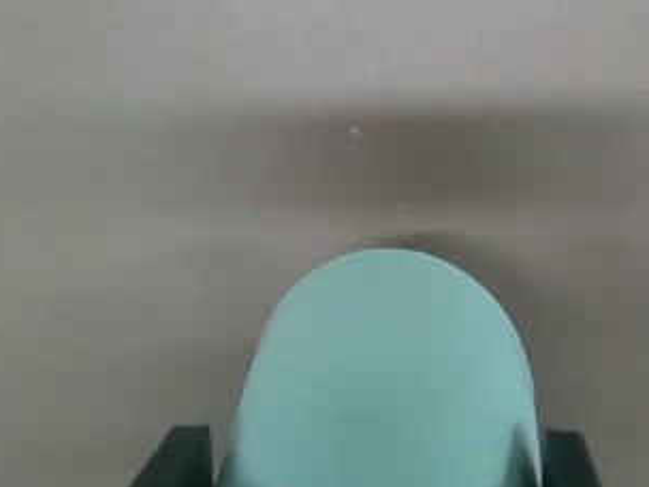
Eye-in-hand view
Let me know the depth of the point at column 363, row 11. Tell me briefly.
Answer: 225 mm, roughly.
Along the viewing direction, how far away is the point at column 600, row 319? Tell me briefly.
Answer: Estimated at 239 mm.
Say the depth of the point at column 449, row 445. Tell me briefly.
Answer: Its depth is about 141 mm.
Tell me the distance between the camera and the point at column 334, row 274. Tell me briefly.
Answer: 196 mm.
